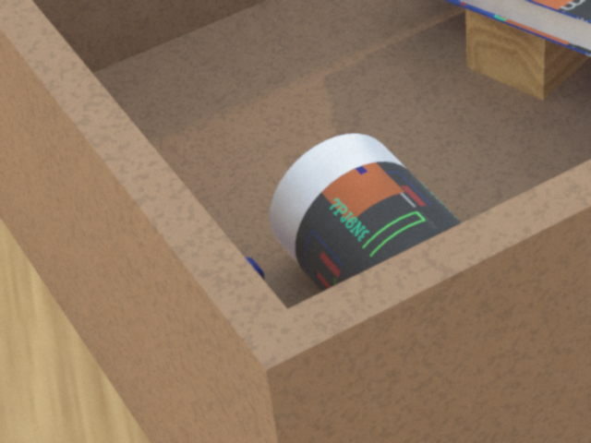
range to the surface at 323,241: 17 in.
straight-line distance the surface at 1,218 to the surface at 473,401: 9 in.
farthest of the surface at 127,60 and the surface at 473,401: The surface at 127,60.
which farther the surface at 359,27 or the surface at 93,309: The surface at 359,27.
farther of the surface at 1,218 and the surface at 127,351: The surface at 1,218.
